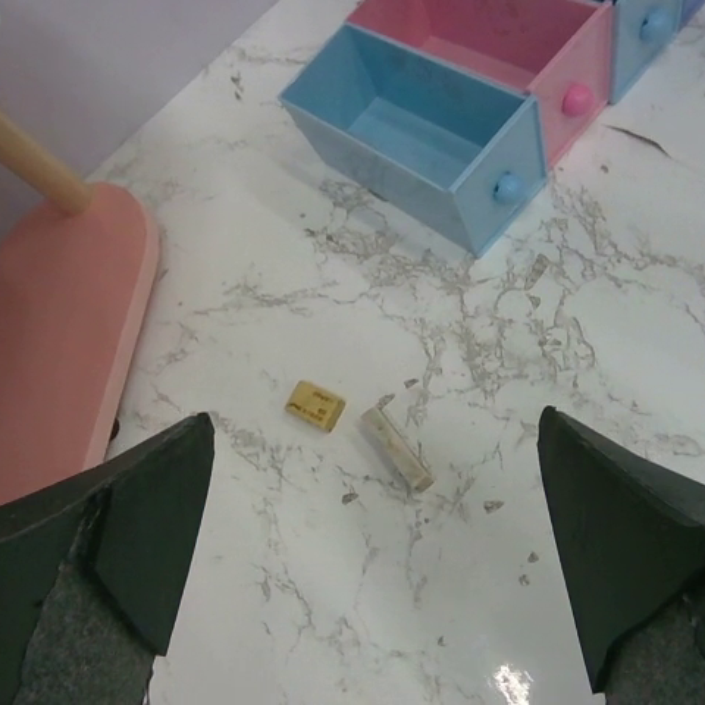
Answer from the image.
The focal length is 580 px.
Query: Please find the distance between the light blue bin at column 445, row 143 and the gripper's fingertips.
Result: Approximately 32.7 cm
Query: Please find the distance between the pink bin at column 563, row 72 and the gripper's fingertips.
Result: Approximately 28.0 cm
Query: Please find the distance between the small tan block at column 315, row 404 and the gripper's fingertips.
Result: Approximately 21.8 cm
